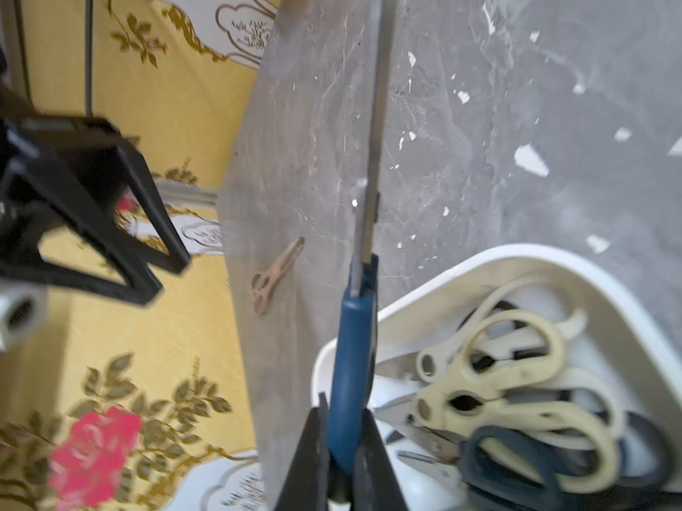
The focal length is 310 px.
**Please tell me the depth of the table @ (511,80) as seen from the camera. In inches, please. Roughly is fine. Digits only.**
8

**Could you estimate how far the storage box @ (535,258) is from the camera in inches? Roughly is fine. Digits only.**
6

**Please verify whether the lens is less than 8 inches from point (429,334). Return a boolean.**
False

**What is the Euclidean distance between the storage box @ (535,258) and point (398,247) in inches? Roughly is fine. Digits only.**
6

